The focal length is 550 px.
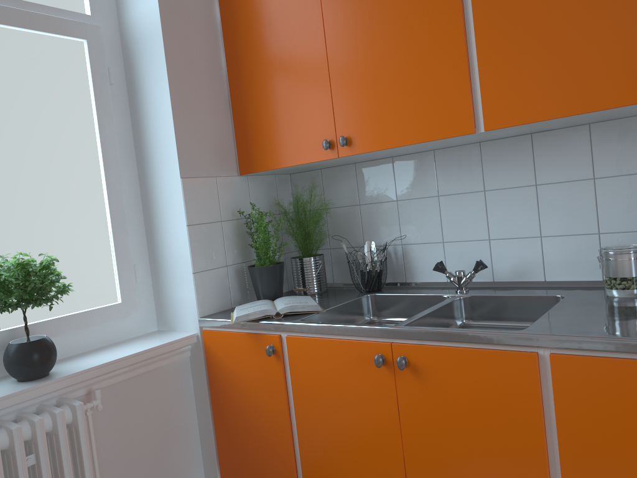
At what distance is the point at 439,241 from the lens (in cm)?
222

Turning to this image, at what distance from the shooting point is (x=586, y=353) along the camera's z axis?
132 cm

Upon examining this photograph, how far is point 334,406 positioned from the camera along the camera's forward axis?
179cm

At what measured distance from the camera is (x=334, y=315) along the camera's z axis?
6.75ft

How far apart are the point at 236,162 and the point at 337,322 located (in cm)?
82

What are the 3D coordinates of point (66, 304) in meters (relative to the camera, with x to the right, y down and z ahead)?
(-0.86, 0.26, 2.01)

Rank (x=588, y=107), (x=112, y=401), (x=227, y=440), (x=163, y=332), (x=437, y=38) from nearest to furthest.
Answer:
(x=588, y=107) → (x=437, y=38) → (x=112, y=401) → (x=227, y=440) → (x=163, y=332)

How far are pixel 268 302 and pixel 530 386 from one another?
3.32ft

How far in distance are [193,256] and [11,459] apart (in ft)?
2.96

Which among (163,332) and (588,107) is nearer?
(588,107)

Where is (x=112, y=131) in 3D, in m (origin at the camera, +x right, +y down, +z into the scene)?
(-0.75, -0.40, 2.19)

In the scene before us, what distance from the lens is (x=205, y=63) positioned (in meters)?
2.28

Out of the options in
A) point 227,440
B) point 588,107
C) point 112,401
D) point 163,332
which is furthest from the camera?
point 163,332

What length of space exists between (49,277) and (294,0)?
1324 mm

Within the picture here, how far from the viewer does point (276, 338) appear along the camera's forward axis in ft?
6.28

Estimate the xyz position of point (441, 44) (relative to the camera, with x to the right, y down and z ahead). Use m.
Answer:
(0.44, -0.60, 1.76)

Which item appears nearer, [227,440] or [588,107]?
[588,107]

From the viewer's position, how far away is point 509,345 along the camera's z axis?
4.64 feet

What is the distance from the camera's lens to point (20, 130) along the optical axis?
1.92m

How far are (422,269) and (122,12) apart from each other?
1.62m

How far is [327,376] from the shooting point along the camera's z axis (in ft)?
5.88

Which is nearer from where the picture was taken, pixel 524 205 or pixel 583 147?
pixel 583 147

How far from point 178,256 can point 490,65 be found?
1325 millimetres
